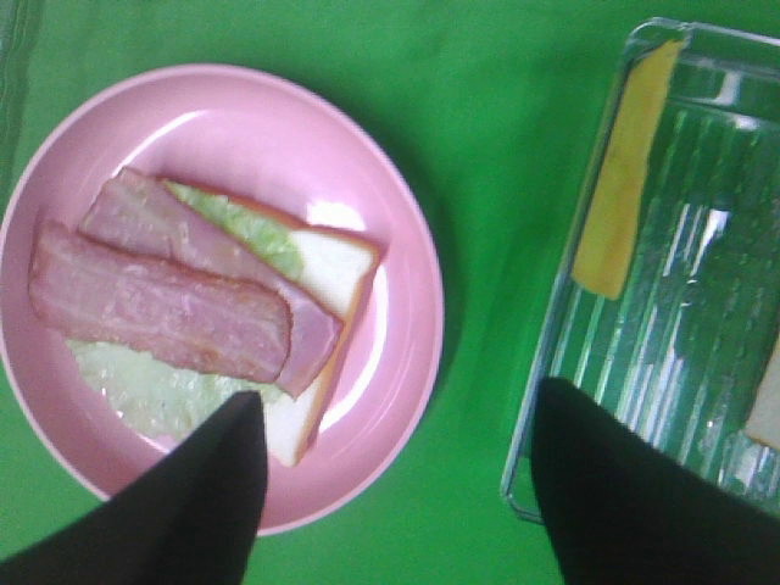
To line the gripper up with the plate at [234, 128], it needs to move 6.9 centimeters to the left.
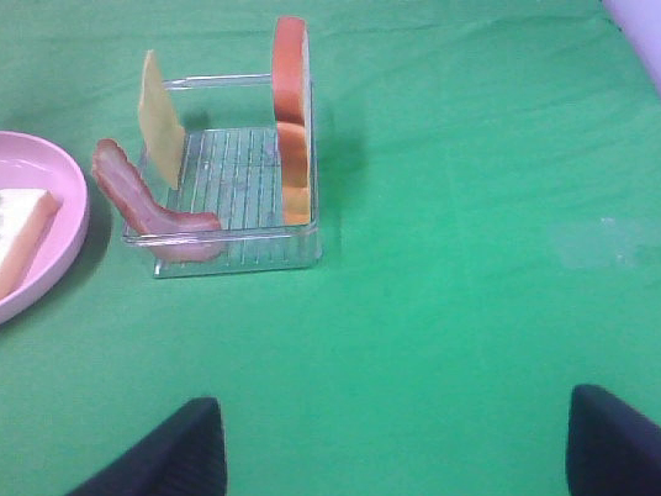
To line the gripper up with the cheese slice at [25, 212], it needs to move 26.3 centimeters to the left.
